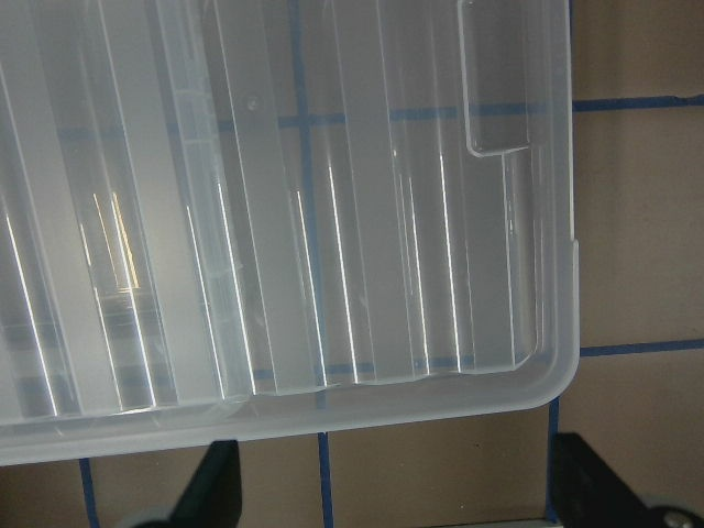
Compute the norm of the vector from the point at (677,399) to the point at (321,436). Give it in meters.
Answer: 0.373
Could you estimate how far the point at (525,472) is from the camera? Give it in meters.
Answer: 0.545
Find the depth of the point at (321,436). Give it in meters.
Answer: 0.526
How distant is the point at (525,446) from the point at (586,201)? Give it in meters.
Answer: 0.260
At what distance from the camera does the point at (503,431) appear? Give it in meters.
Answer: 0.535
